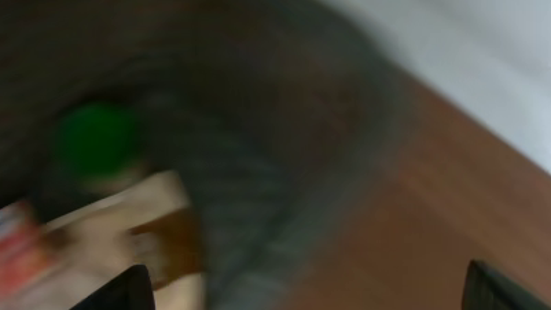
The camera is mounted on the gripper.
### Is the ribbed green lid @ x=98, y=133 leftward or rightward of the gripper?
Left.

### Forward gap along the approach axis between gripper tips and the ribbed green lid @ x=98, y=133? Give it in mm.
~297 mm.

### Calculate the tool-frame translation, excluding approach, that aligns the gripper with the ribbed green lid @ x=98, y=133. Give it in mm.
Left 197 mm / down 112 mm.

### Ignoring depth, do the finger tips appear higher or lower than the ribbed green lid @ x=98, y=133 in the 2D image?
Lower.

